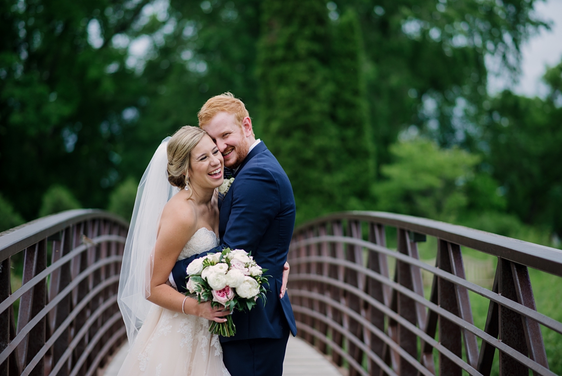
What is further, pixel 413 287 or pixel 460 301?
pixel 413 287

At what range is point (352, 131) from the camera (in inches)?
608

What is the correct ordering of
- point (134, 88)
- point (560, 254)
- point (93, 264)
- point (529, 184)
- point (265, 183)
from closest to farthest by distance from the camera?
point (560, 254) < point (265, 183) < point (93, 264) < point (134, 88) < point (529, 184)

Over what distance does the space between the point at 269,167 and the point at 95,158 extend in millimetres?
19698

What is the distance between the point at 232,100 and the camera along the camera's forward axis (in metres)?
2.69

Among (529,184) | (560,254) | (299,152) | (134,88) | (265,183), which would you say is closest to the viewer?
(560,254)

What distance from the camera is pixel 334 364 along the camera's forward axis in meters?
4.77

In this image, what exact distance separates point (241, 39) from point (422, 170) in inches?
295

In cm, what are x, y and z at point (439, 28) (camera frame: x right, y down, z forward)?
(540, -544, 1784)

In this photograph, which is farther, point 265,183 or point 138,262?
point 138,262

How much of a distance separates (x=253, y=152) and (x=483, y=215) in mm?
16430

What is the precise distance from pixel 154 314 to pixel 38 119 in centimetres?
1440

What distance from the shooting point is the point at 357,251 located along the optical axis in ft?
14.4

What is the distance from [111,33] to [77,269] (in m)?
16.5

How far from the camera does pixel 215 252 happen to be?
2379mm

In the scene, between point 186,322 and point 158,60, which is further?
point 158,60

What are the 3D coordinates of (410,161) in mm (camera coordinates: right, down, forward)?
(4390, -900, 17688)

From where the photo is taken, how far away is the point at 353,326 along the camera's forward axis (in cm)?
461

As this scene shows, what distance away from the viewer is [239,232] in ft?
7.63

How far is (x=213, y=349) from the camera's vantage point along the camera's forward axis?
8.38 feet

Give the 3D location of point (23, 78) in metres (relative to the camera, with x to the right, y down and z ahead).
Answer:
(-7.44, -3.17, 15.12)

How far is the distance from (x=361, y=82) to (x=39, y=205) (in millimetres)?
11312

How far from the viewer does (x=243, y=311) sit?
2455 millimetres
